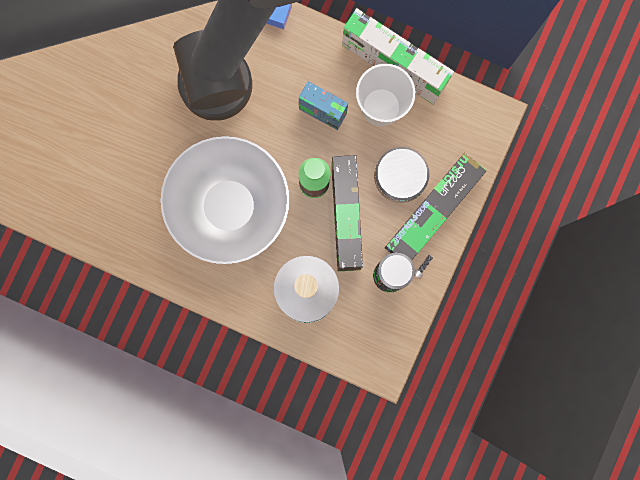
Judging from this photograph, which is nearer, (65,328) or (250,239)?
(250,239)

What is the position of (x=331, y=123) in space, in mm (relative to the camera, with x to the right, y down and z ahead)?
(18, -183, 1609)

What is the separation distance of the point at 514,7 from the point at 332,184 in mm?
765

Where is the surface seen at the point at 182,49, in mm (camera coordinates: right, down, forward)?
(-203, -281, 1513)

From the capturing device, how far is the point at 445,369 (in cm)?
247.4

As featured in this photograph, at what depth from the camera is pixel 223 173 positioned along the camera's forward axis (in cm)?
162.1

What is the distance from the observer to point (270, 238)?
1565 millimetres

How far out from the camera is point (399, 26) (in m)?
2.552

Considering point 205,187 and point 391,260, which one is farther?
point 205,187

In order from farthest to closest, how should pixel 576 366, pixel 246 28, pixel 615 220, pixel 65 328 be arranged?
pixel 65 328 > pixel 615 220 > pixel 576 366 > pixel 246 28

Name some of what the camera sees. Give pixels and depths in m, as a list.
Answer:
- box (347, 213): 1.537 m

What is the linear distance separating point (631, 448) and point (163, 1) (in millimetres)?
1784

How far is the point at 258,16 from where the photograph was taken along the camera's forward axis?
4.116 ft

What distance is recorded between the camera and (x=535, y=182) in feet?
8.262

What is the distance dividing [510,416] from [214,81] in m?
1.028

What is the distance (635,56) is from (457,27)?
0.483 m

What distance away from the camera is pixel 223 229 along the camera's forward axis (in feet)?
5.304

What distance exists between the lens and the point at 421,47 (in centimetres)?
254.7
